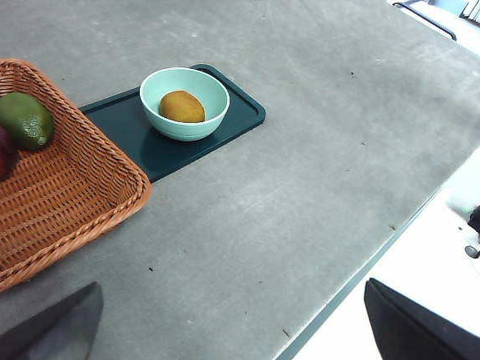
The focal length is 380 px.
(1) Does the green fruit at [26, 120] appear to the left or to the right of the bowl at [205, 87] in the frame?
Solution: left
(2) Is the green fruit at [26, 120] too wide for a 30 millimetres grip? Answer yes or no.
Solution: Yes.
